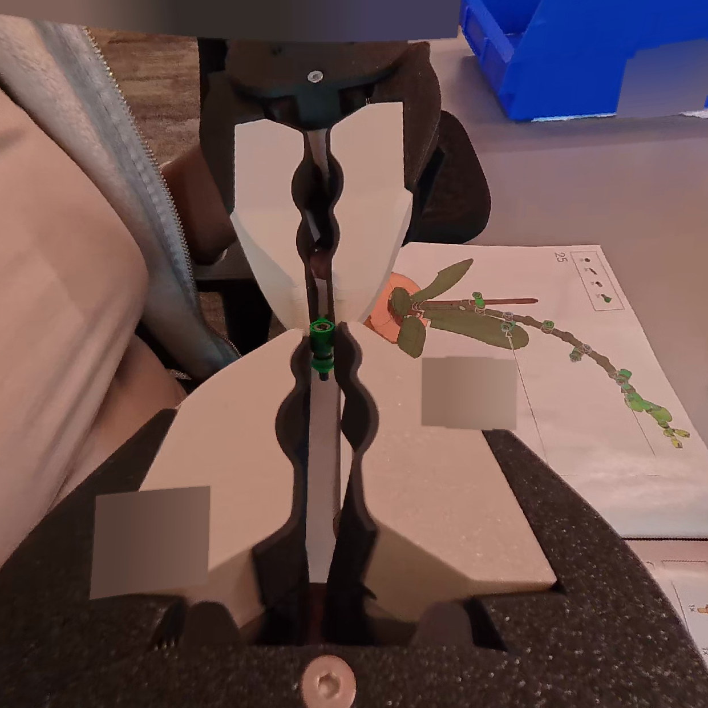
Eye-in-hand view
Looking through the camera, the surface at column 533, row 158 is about 401 millimeters away.
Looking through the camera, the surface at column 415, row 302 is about 294 millimeters away.
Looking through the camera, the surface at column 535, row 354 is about 268 millimeters away.
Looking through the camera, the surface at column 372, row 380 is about 103 millimeters away.
